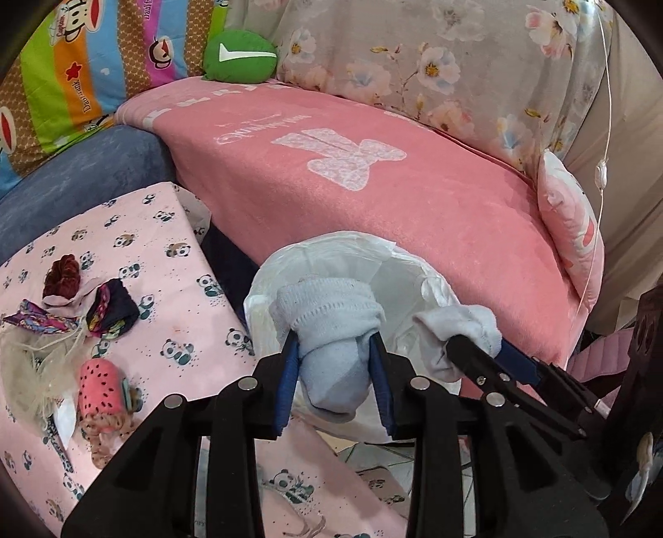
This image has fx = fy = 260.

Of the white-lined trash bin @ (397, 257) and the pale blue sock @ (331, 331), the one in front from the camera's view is the pale blue sock.
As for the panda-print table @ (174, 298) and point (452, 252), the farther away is point (452, 252).
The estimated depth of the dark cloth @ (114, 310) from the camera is 186 millimetres.
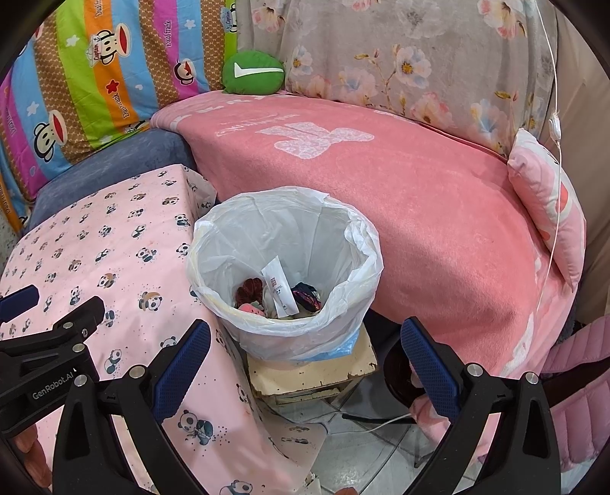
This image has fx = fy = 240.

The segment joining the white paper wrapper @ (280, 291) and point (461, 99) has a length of 874 millimetres.
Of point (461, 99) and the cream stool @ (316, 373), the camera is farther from point (461, 99).
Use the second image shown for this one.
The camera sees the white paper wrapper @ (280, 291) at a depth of 437 millimetres.
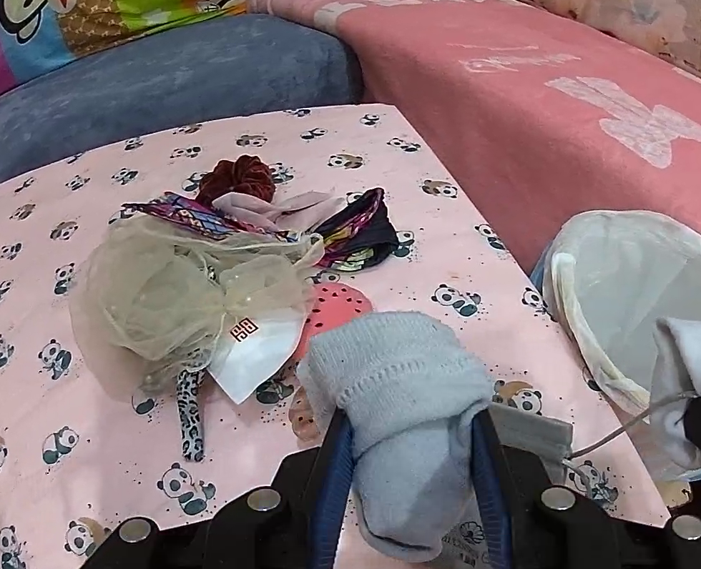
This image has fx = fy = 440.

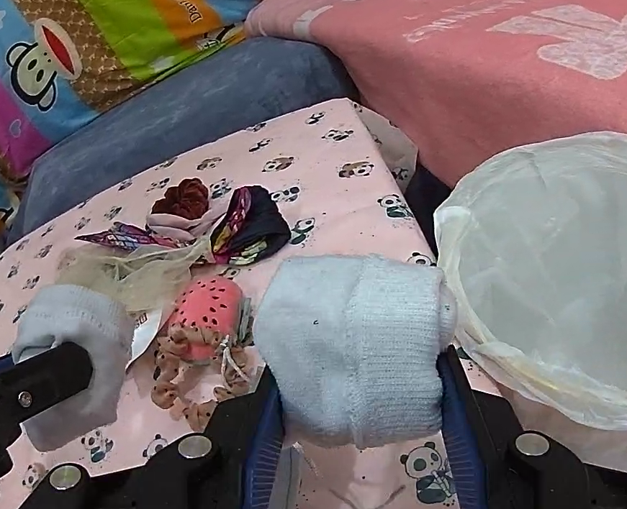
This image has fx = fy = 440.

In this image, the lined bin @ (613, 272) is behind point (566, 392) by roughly 185 millimetres.
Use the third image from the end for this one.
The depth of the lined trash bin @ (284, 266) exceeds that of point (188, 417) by 322 millimetres.
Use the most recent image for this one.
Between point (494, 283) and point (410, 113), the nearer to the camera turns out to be point (494, 283).
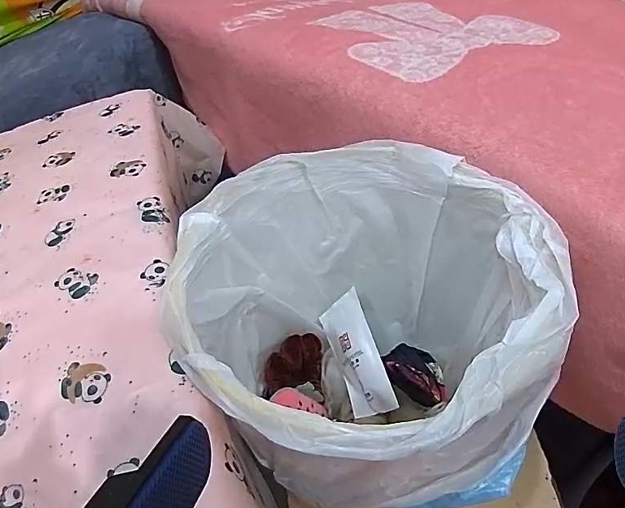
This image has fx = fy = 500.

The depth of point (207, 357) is 262 millimetres.
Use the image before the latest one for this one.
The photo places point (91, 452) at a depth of 291 millimetres.
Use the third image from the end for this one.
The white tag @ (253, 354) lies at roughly 252 millimetres from the camera.
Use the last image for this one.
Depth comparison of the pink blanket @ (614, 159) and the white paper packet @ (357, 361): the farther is the white paper packet.
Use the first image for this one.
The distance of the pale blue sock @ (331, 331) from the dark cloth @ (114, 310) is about 236 millimetres.
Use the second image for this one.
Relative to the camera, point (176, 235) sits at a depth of 325 millimetres.
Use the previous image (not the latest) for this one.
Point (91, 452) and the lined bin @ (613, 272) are 502 millimetres apart.
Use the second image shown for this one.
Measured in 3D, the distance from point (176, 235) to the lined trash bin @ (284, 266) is 226 millimetres.
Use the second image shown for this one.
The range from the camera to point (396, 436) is 685 millimetres.
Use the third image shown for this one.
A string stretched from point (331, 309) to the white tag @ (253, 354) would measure 56 millimetres.
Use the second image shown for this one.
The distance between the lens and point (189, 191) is 470 millimetres.
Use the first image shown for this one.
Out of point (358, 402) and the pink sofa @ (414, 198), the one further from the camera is the pink sofa @ (414, 198).
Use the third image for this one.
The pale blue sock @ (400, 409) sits 104 millimetres from the camera.
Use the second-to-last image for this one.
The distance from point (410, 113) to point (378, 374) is 617 millimetres.
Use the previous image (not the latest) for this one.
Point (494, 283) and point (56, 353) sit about 331 millimetres from each other.
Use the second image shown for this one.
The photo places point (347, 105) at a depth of 860 millimetres.
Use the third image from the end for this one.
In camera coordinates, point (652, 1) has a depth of 717 millimetres.
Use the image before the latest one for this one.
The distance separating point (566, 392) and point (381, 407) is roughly 144 millimetres.
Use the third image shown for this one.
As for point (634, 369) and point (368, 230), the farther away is point (634, 369).
